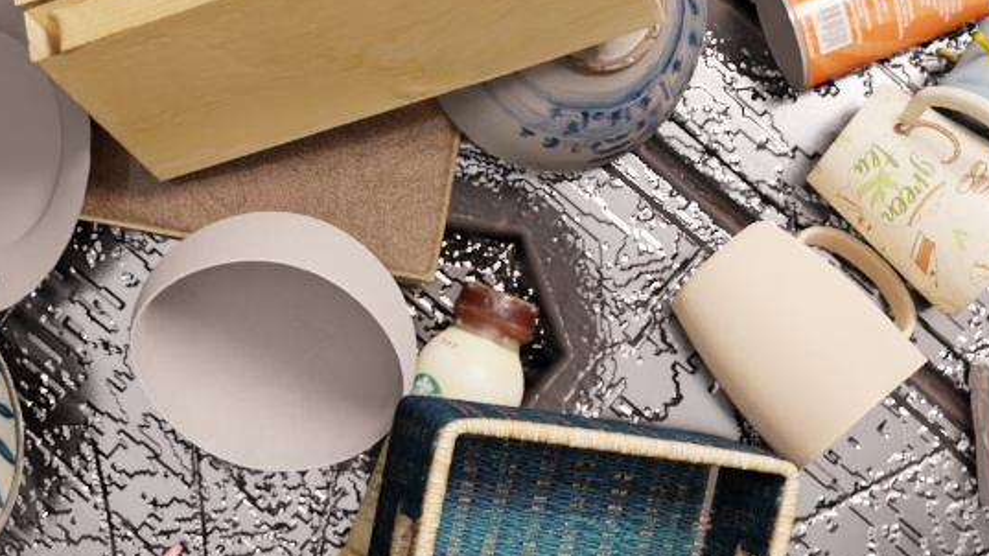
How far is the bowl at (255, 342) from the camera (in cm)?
80.9
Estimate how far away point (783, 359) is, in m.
0.779
